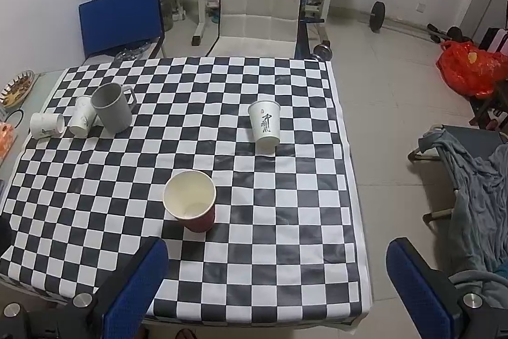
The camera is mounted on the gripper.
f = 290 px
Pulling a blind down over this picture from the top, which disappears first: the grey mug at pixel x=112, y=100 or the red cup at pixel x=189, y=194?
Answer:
the grey mug
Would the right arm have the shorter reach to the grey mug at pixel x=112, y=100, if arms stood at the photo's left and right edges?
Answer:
no
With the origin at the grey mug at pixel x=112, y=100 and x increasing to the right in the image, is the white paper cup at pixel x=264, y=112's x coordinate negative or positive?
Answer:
positive
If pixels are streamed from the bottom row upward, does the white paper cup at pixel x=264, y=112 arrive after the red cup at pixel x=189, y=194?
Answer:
yes
